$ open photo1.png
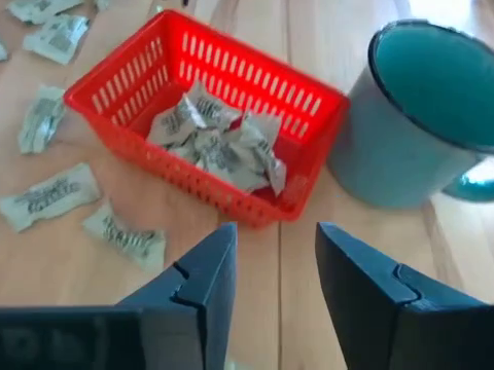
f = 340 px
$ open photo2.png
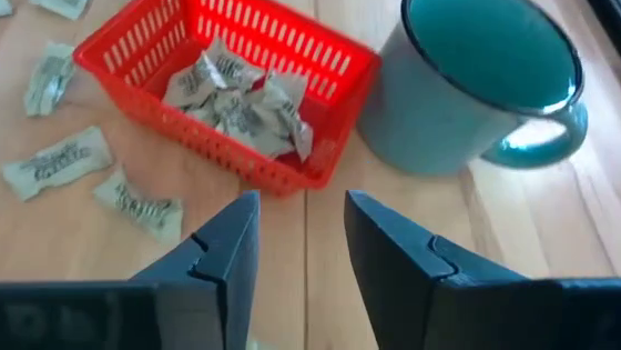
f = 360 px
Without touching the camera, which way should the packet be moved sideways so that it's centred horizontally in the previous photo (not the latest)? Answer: Right.
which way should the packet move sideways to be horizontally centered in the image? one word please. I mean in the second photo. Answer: Right.
